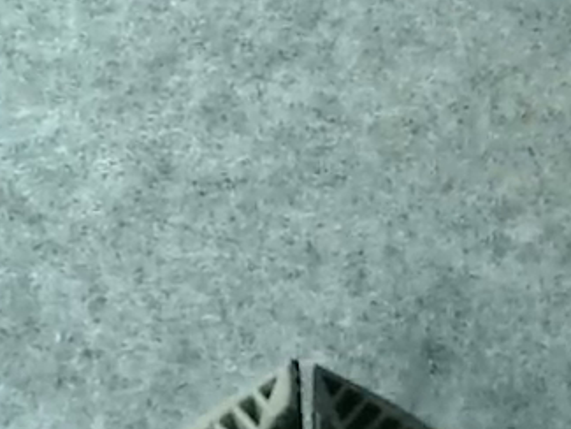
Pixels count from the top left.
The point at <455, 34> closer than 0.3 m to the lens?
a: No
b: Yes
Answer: b
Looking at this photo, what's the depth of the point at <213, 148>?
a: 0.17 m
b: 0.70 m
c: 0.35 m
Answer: a
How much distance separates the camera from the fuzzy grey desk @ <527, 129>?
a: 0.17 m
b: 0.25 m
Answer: a
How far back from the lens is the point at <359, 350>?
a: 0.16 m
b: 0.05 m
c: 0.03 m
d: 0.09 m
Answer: a
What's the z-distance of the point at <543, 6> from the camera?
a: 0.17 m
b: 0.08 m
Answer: a
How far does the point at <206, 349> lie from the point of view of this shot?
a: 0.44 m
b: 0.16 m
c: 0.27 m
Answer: b
